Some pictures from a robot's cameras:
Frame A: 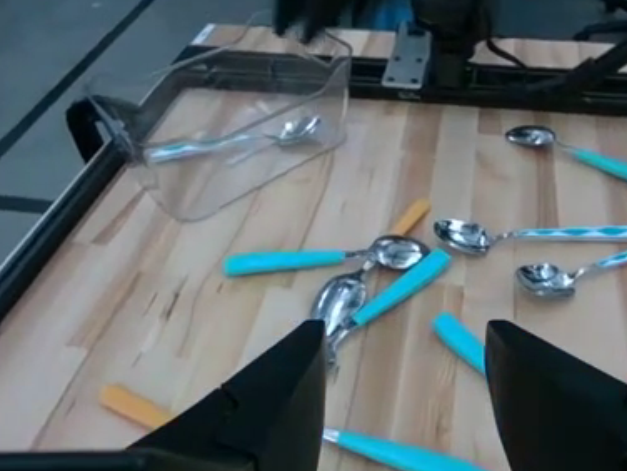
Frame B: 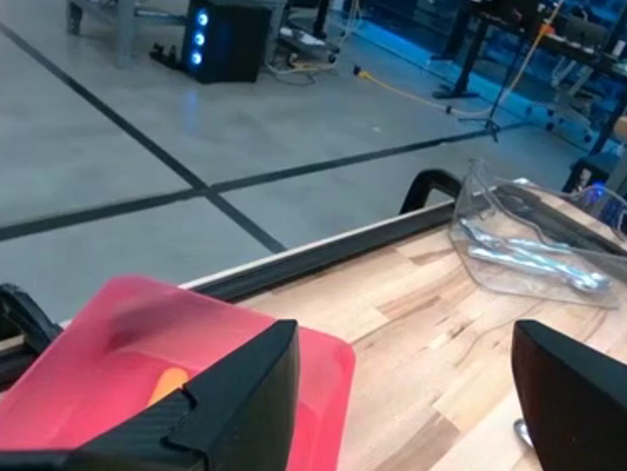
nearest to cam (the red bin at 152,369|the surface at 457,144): the red bin at 152,369
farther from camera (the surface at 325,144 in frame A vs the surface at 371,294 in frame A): the surface at 325,144 in frame A
